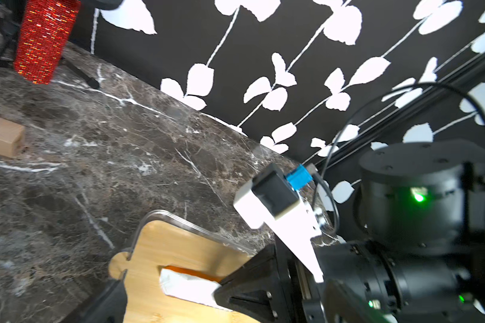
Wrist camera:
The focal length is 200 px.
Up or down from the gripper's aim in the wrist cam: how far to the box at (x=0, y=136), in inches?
0.7 inches up.
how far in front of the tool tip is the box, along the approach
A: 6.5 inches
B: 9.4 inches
A: 6.5 inches
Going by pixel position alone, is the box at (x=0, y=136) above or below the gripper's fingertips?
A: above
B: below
A: above
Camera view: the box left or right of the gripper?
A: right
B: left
B: left
